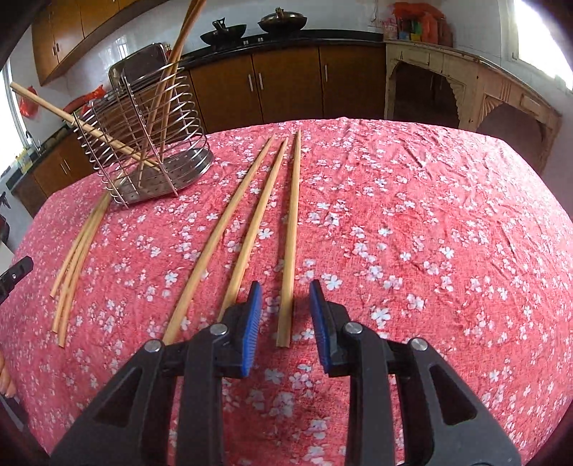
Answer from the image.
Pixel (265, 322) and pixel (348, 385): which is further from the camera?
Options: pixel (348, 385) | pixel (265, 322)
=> pixel (265, 322)
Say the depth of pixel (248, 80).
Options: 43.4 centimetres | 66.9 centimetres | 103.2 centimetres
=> 103.2 centimetres
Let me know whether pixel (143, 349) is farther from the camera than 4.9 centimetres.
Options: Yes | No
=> Yes
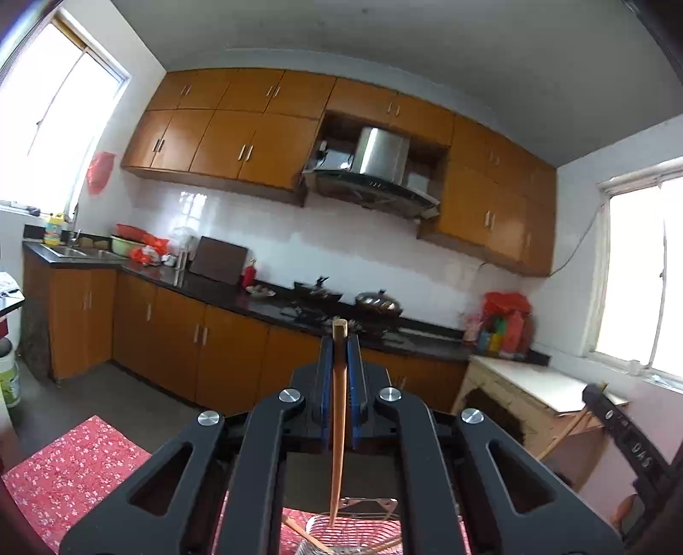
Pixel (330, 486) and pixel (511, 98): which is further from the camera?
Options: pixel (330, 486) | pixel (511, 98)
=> pixel (511, 98)
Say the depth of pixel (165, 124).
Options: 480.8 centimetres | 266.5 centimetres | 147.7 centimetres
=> 147.7 centimetres
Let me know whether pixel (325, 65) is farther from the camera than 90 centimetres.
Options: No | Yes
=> Yes
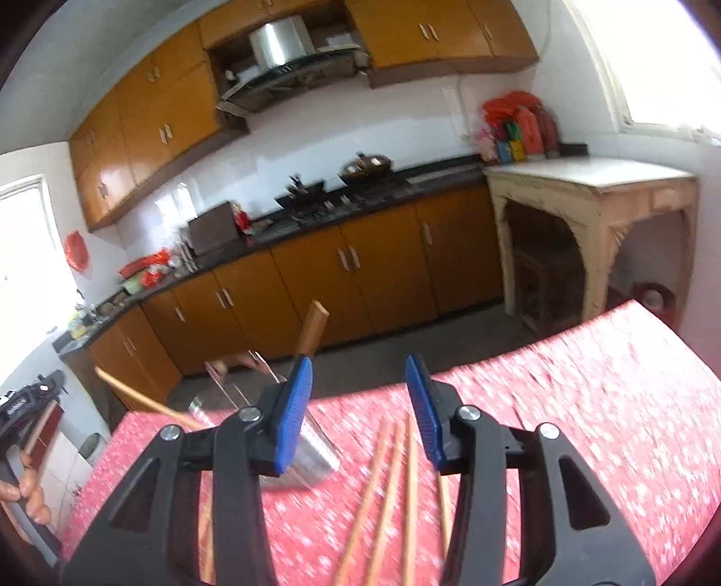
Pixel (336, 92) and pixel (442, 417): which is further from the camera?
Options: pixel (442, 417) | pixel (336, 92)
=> pixel (336, 92)
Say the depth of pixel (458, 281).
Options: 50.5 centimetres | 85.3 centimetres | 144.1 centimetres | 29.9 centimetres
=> 144.1 centimetres
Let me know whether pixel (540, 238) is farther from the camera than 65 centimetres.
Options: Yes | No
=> Yes
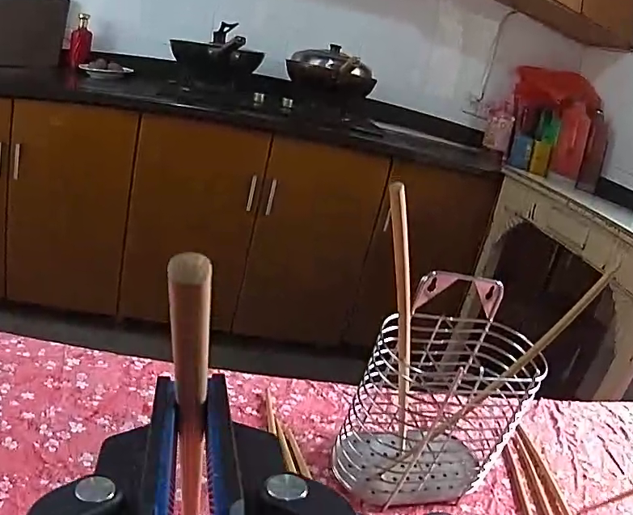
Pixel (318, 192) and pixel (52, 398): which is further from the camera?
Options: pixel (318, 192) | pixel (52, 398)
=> pixel (318, 192)
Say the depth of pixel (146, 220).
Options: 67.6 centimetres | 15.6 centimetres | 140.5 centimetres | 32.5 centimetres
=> 140.5 centimetres
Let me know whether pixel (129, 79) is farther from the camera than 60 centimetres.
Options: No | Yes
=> Yes
